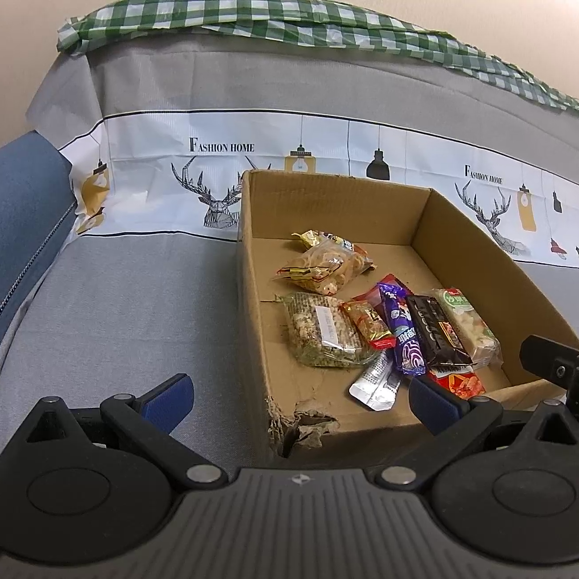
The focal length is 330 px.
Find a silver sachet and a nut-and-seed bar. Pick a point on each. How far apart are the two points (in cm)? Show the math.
Silver sachet: pixel (375, 383), depth ~ 28.8 cm
Nut-and-seed bar: pixel (326, 332), depth ~ 29.7 cm
Gap in the image plane ~ 6.4 cm
Depth gap = 29.7 - 28.8 = 0.9 cm
Distance = sqrt(gap in the image plane**2 + depth gap**2) = sqrt(6.4**2 + 0.9**2) = 6.5 cm
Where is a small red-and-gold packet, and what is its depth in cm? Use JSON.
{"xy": [369, 328], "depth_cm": 29.8}
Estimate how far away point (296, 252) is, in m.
0.45
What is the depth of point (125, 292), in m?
0.37
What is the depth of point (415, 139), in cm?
64.2
